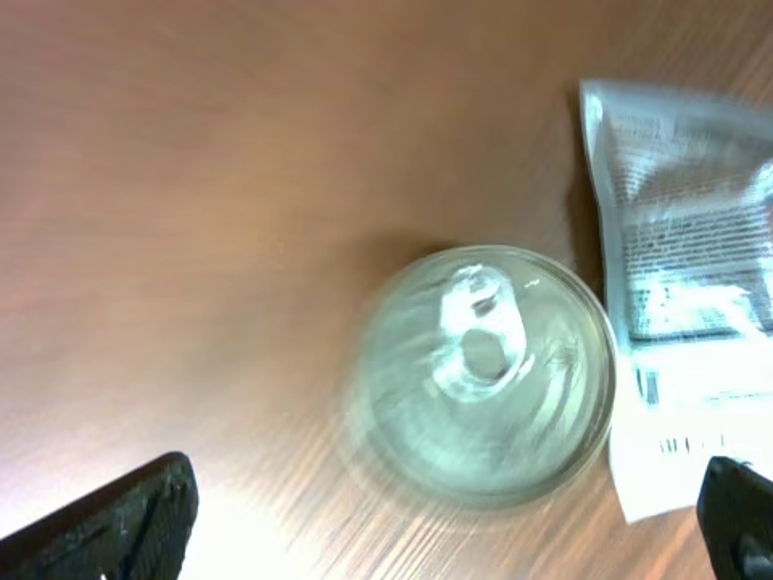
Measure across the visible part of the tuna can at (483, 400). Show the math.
Actual size ≈ 8.7 cm
Opposite edges: (479, 506), (489, 247)
Size in the image = sqrt((489 - 479)^2 + (506 - 247)^2) = 259 px
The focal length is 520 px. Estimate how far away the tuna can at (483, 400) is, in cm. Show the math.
Distance = focal length * actual size / size in the image = 520 * 8.7 / 259 = 17.5 cm
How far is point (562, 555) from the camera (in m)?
0.180
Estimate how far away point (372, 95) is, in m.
0.165
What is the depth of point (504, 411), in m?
0.168
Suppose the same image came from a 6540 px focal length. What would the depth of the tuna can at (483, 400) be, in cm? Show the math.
Distance = focal length * actual size / size in the image = 6540 * 8.7 / 259 = 219.7 cm
